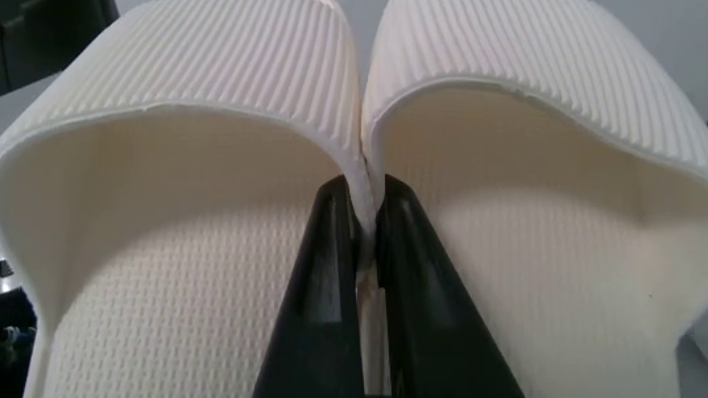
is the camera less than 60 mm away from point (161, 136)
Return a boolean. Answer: False
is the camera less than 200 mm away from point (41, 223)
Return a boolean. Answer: True
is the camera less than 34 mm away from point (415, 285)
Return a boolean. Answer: False
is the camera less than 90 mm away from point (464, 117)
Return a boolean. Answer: False
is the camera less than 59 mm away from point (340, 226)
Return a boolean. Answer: False
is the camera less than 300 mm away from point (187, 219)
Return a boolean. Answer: True
